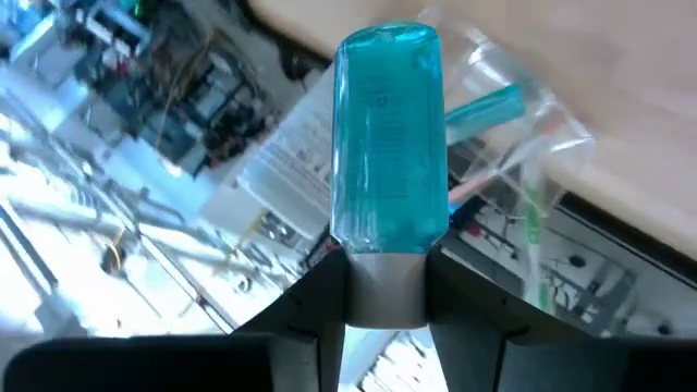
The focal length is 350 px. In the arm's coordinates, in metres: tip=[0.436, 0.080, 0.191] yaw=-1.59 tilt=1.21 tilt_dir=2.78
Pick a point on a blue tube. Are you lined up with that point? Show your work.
Blue tube: pixel (389, 142)
Spot straight below the gripper: above the image
Error right in the image ≈ -0.021 m
Error up in the image ≈ 0.019 m, after correcting for the viewing angle (in raw pixels, the point is below the landing spot)
Image right, in the arm's axes = (cos(yaw), sin(yaw)) = (cos(-1.59), sin(-1.59)) = (-0.019, -1.000)
Image up, in the arm's axes = (-sin(yaw), cos(yaw)) = (1.000, -0.019)
Move = error right × image right + error up × image up = -0.021 × (-0.019, -1.000) + 0.019 × (1.000, -0.019) = (0.019, 0.021) m
New position = tip + move = (0.436, 0.080) + (0.019, 0.021) = (0.455, 0.101) m
Length of the move = √(0.019² + 0.021²) = 0.028 m
Lined up (within 0.02 m)? 0.028 ≥ 0.02, so no
